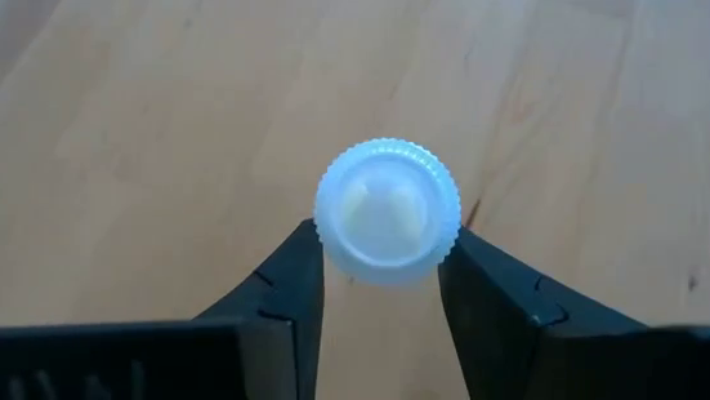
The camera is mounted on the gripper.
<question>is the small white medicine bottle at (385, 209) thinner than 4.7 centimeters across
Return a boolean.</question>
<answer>true</answer>
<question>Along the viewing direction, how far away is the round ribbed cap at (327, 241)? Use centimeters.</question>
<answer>8</answer>
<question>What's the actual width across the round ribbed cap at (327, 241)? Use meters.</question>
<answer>0.03</answer>
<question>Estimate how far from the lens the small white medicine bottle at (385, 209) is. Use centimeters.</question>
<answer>8</answer>
